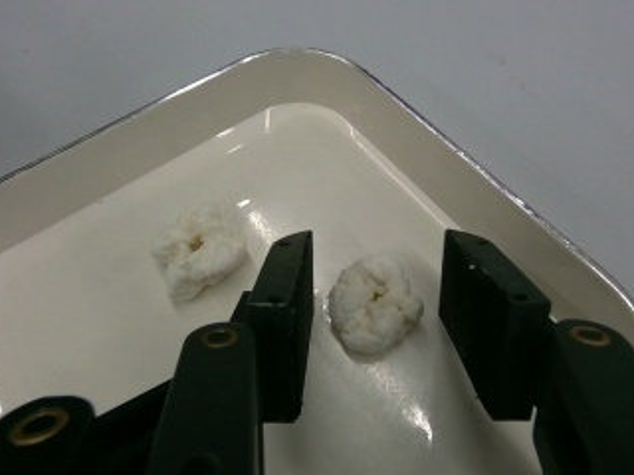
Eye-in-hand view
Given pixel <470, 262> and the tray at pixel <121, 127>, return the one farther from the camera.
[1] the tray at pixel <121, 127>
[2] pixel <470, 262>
[1]
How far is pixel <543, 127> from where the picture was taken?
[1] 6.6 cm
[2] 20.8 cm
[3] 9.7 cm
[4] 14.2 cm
[4]
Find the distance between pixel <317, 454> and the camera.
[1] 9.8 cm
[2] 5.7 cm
[1]
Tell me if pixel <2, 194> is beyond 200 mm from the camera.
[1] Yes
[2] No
[2]
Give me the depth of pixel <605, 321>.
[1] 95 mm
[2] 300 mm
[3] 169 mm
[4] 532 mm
[1]
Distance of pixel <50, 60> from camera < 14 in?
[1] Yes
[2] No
[1]
